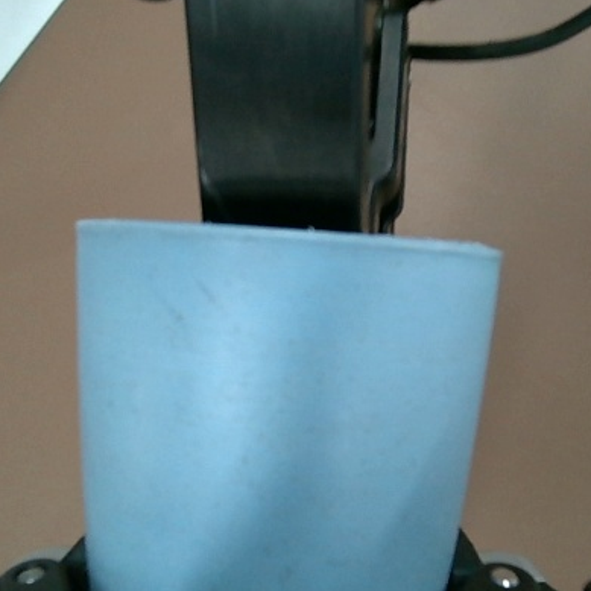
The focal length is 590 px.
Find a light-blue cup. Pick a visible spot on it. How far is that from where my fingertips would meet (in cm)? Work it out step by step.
Where the fingertips would meet: pixel (282, 531), depth ≈ 16.4 cm
Light-blue cup: pixel (281, 379), depth ≈ 8.1 cm
Forward = object depth - fingertip depth = 8.1 - 16.4 = -8.3 cm
Right of the fingertips ≈ 0.5 cm
Down from the fingertips ≈ -5.3 cm
Total distance = sqrt(forward^2 + right^2 + down^2) = sqrt((-8.3)^2 + 0.5^2 + (-5.3)^2) = 9.9 cm
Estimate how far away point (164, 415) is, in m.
0.09
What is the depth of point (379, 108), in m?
0.14
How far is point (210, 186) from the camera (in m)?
0.11
